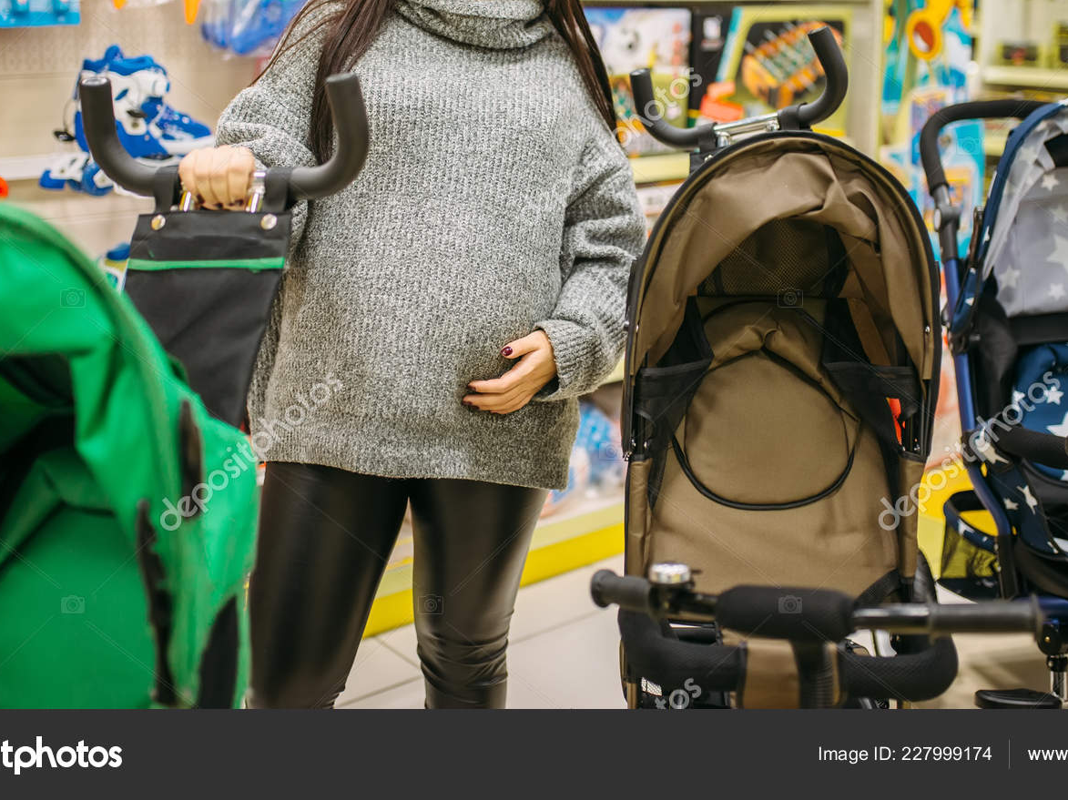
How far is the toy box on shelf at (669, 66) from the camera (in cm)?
294.7
